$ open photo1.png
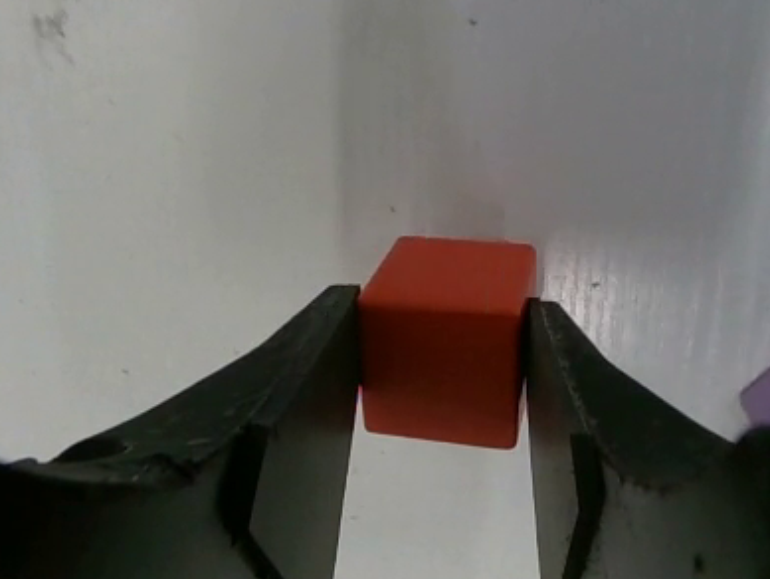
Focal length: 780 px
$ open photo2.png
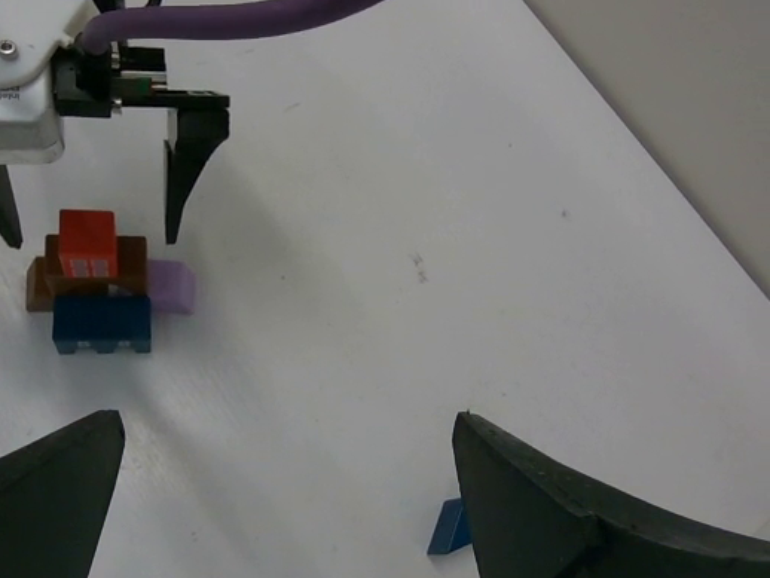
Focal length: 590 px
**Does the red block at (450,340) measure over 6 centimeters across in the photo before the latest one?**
no

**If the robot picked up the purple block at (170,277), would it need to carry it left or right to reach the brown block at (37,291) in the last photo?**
left

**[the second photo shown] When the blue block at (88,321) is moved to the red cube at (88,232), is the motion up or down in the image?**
up

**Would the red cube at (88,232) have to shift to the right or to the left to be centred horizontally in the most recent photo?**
right

